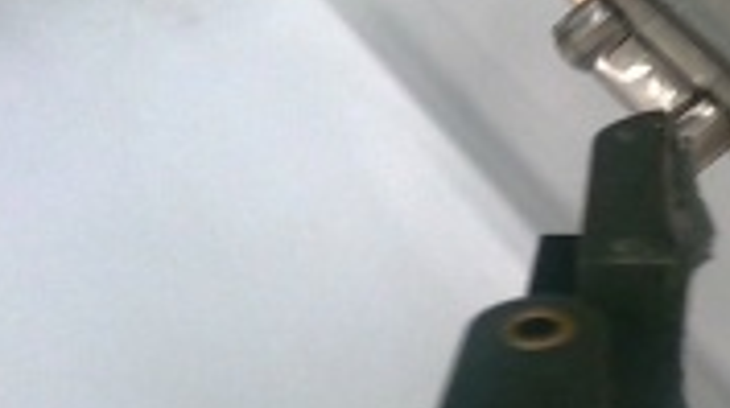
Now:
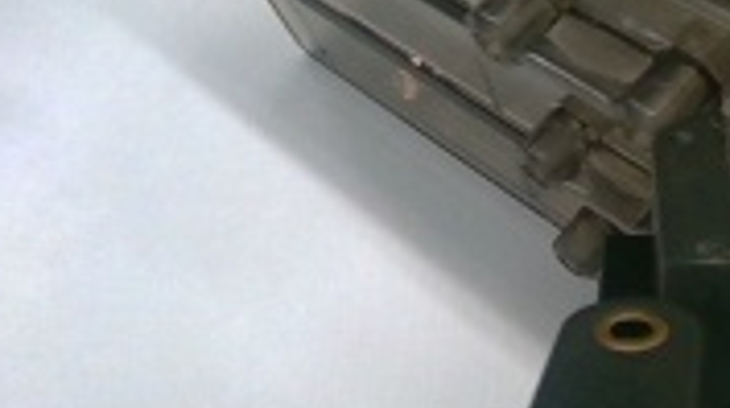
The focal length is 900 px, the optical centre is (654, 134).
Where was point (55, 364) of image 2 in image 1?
[403, 33]
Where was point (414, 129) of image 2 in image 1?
out of view
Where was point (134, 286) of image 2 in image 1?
out of view
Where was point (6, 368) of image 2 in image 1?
[363, 30]
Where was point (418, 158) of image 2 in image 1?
out of view
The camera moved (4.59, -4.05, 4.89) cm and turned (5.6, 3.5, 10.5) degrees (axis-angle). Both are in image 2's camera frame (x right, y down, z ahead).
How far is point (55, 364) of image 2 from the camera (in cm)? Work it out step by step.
In image 1: (403, 33)
Lens distortion: small
With the camera's turn undone = (403, 33) rotated by (-5.6, -3.5, -10.5) degrees = (337, 173)
Disparity in x = 337 - 55 = 282 px
Pixels from centre = 337 - 654 = -317 px
Depth = (focal length × move right - pixels from centre × move ahead) / disparity = (900 × 4.59 - (-317) × 4.89) / 282 = (4131 - (-1550.13)) / 282 = 5681.13 / 282 = 20.1 cm
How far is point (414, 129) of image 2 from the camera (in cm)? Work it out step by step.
In image 1: out of view, so can't triangulate
Depth by eye ≈ 22.1 cm
